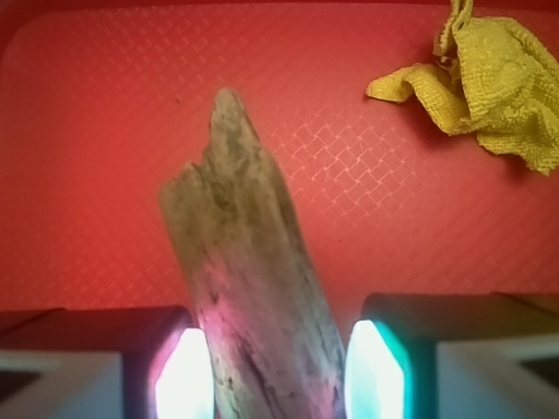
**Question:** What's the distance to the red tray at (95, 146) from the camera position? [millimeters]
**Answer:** Depth: 204 millimeters.

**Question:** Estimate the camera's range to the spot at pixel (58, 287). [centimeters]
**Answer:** Approximately 20.6 centimeters.

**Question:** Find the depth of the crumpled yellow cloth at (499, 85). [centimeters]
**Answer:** 14.3 centimeters, roughly.

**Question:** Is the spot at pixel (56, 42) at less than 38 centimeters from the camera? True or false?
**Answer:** True.

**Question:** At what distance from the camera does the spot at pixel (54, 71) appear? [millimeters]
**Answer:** Looks like 207 millimeters.

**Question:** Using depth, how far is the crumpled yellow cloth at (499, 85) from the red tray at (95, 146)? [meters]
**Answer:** Around 0.208 meters, point to point.

